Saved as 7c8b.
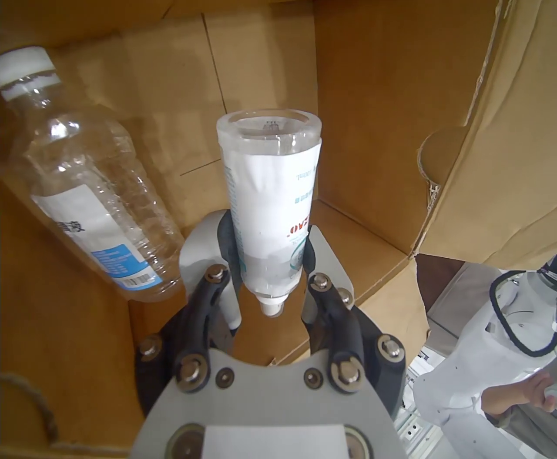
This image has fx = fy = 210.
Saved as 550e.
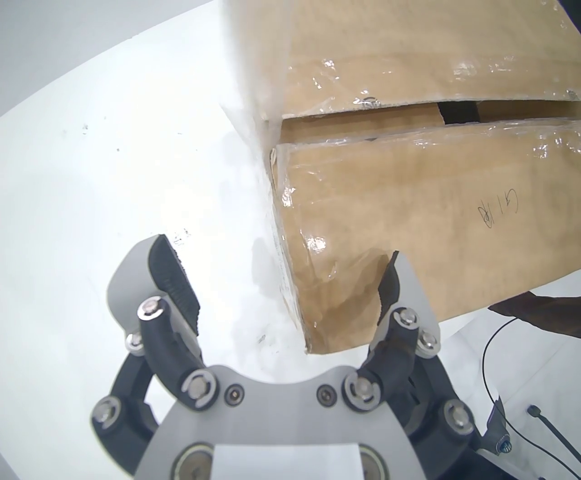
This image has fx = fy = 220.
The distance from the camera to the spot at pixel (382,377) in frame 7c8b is 6.3 centimeters.
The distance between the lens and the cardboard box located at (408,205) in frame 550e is 12.2 centimeters.
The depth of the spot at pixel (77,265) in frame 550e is 26.0 centimeters.
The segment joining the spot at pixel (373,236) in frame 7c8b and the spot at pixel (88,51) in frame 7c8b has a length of 30.4 centimeters.
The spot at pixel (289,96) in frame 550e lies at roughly 12.1 centimeters from the camera.
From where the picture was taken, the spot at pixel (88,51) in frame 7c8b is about 12.1 centimeters away.
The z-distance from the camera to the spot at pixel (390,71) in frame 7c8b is 15.6 centimeters.
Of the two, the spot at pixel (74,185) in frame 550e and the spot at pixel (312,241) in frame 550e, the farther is the spot at pixel (74,185) in frame 550e.
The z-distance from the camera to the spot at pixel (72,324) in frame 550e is 25.8 centimeters.
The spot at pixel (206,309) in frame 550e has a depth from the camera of 27.5 centimeters.
